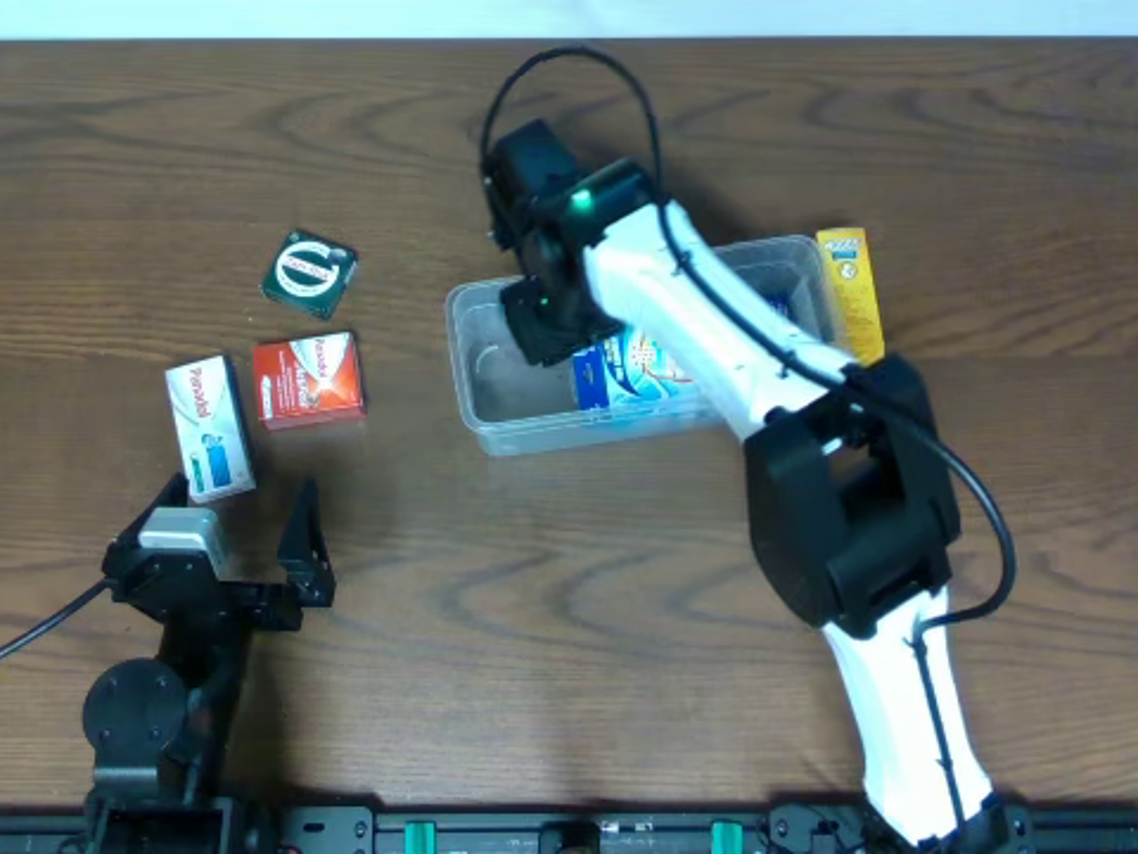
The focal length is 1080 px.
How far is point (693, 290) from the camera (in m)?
0.60
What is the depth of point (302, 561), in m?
0.69
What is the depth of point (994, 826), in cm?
67.6
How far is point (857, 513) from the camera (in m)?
0.56
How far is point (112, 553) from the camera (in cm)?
70.6
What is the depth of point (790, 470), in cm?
51.8
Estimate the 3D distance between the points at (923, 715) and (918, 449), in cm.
17.5
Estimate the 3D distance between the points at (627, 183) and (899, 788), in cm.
40.4
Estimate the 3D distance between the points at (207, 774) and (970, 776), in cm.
46.4
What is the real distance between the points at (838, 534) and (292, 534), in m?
0.35
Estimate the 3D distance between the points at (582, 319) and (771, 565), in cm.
27.0
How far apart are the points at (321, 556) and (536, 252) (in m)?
0.25
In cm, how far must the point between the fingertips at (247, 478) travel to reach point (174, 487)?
5.0
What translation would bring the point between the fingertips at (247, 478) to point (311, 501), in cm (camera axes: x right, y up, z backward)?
4.8, -1.5, 2.0
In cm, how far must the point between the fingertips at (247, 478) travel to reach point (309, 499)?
5.6
